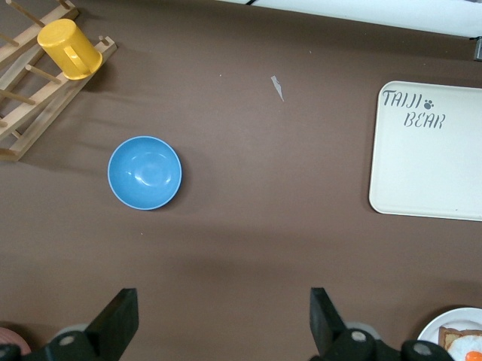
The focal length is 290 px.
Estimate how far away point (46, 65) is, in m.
0.568
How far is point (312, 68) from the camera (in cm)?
57.7
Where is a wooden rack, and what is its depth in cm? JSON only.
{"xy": [39, 109], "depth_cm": 56.0}
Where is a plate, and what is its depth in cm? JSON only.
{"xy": [462, 319], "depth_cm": 57.8}
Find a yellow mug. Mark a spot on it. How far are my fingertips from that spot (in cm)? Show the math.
Where the fingertips would meet: pixel (225, 293), depth ≈ 16.4 cm
Yellow mug: pixel (61, 37), depth ≈ 45.5 cm
Ahead = object depth − fingertip depth = 45.5 − 16.4 = 29.1 cm
Right of the fingertips ≈ -27.7 cm
Down from the fingertips ≈ -29.2 cm
Straight-line distance = √(ahead² + right² + down²) = √(29.1² + (-27.7)² + (-29.2)²) = 49.7 cm
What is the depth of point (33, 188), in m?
0.577
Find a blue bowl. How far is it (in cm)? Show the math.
Pixel: (144, 172)
Edges: (108, 172), (181, 172)
Apparent span = 181 − 108 = 73 px
Real span ≈ 13.3 cm
Depth = focal length × real span ÷ apparent span = 290 × 13.3 ÷ 73 = 52.8 cm
